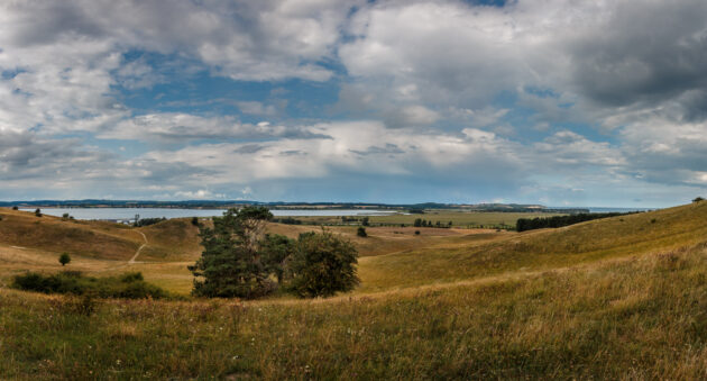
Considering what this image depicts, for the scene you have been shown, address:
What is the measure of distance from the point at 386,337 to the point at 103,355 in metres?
4.92

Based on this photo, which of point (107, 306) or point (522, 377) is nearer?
point (522, 377)

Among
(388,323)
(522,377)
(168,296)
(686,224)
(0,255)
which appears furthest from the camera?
(0,255)

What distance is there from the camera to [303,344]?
5.95 meters

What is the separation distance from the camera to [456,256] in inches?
2240

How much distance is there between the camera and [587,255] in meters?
40.2

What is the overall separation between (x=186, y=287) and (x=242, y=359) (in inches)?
2101

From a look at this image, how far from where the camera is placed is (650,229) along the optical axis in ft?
155

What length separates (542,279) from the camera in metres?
11.5

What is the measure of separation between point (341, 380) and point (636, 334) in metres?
5.46

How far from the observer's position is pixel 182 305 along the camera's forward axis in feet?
33.7

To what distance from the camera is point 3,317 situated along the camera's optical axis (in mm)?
7520

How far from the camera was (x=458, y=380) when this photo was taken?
481cm

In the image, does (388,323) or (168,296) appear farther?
(168,296)

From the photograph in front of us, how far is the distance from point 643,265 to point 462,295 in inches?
272

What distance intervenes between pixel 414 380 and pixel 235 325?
181 inches

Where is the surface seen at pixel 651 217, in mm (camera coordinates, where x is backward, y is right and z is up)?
(-53312, 47986, -4338)

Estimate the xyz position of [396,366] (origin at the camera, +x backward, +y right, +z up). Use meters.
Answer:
(-5.04, 0.66, -2.68)

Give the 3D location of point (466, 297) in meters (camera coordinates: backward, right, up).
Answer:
(-9.60, 3.27, -3.09)

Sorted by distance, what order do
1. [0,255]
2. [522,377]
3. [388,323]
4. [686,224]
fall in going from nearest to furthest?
[522,377] < [388,323] < [686,224] < [0,255]

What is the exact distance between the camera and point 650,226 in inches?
1918

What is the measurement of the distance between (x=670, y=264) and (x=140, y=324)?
1576cm
